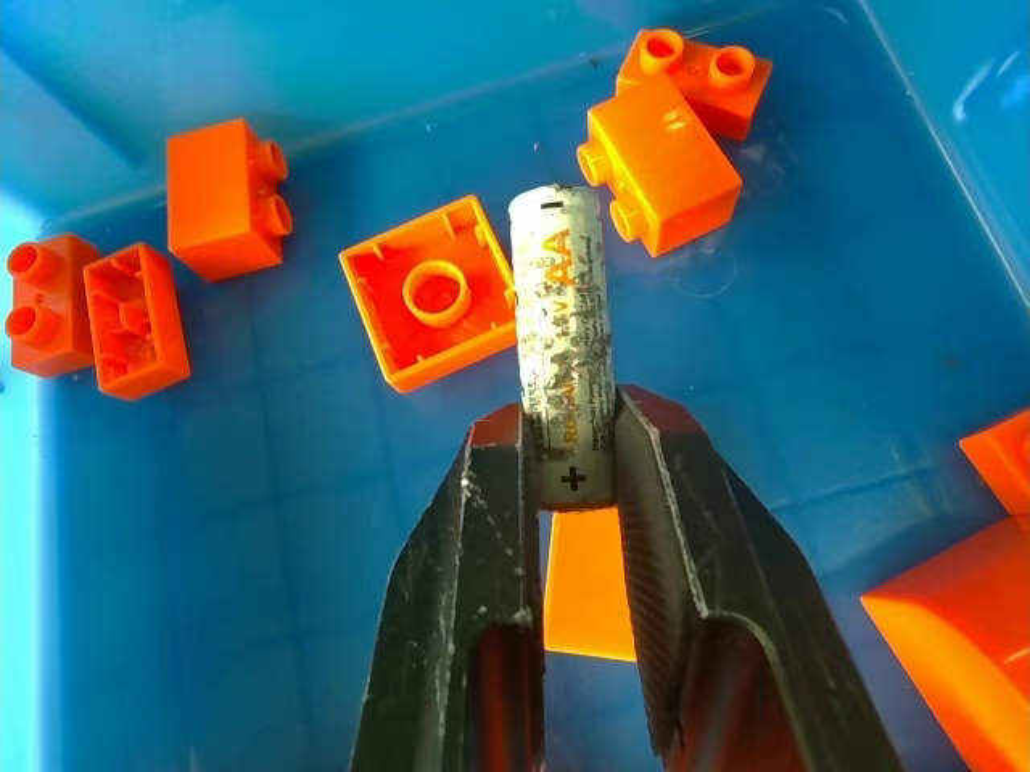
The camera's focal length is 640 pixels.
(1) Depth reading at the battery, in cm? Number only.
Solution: 9.4
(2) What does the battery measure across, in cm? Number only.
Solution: 1.4
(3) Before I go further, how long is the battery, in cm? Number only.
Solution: 4.8
